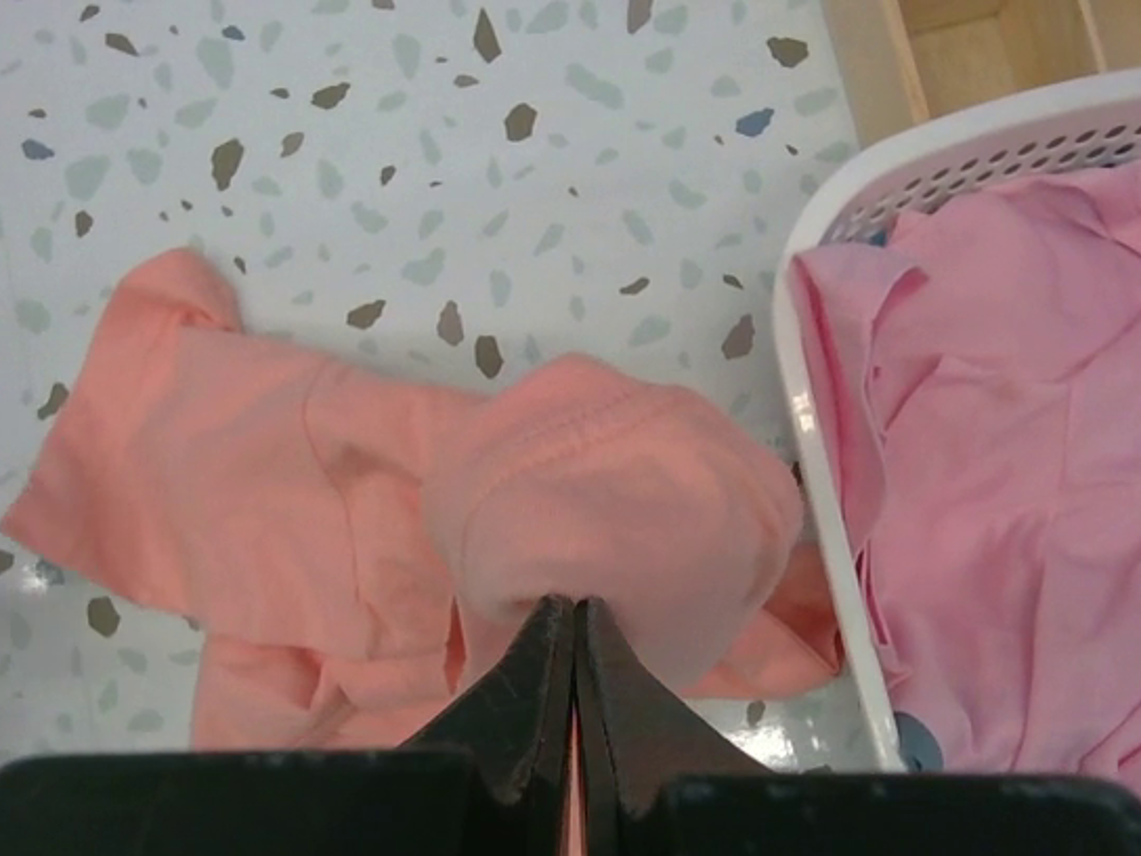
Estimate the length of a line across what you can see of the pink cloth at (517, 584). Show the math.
True span ≈ 35.5 cm
Endpoints: (41, 458), (834, 669)
Apparent span = √((834 - 41)² + (669 - 458)²) = 821 px
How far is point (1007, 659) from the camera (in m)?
0.30
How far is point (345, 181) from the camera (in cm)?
38.7
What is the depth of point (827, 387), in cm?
28.9
